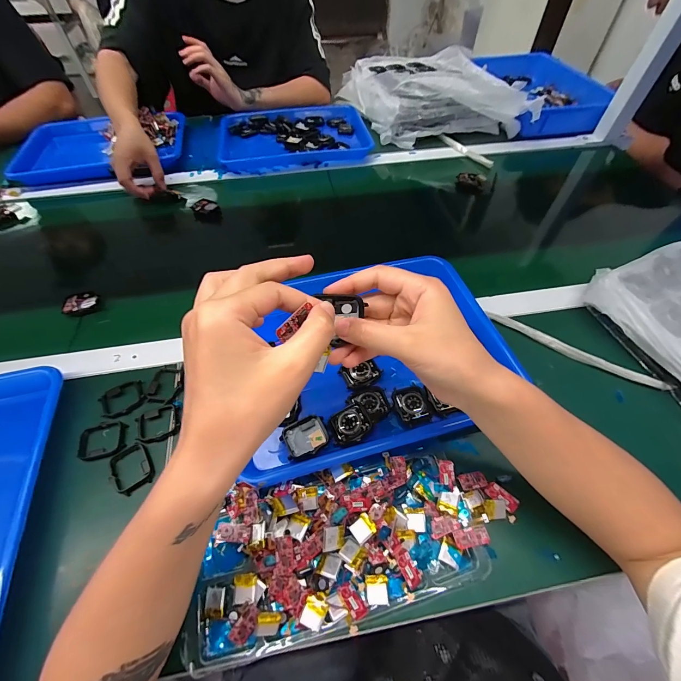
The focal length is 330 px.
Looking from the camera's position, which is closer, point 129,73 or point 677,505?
point 677,505

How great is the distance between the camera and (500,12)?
128.0cm

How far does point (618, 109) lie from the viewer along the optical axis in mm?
653

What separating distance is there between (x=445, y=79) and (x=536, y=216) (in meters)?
0.567

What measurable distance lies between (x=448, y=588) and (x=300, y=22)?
1164 millimetres

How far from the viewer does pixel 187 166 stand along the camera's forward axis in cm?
70.2

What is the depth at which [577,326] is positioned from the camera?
0.462m

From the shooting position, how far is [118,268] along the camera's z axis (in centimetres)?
146.9

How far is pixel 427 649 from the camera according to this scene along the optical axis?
0.365 meters

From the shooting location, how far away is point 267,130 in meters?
0.767

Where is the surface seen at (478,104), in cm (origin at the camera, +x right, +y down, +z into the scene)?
(27.9, -47.7, 66.7)

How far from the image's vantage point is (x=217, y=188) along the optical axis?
0.979 meters

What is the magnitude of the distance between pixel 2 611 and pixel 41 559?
4.4cm

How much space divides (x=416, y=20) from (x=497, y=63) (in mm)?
1787

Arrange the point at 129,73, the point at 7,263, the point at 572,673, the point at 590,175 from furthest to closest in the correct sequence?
the point at 7,263, the point at 590,175, the point at 129,73, the point at 572,673

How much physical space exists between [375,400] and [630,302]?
33.9 centimetres

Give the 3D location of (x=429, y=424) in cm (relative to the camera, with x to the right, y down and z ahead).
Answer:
(9.5, 8.9, 35.2)

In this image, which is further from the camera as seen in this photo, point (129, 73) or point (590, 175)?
point (590, 175)

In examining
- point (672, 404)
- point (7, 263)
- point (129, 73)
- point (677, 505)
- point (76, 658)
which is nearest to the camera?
point (76, 658)

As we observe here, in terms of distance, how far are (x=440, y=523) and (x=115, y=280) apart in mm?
1664

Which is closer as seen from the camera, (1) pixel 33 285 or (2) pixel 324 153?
(2) pixel 324 153

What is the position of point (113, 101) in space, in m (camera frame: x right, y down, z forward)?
(-0.416, -0.437, 0.603)

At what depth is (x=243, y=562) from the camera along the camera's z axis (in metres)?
0.299
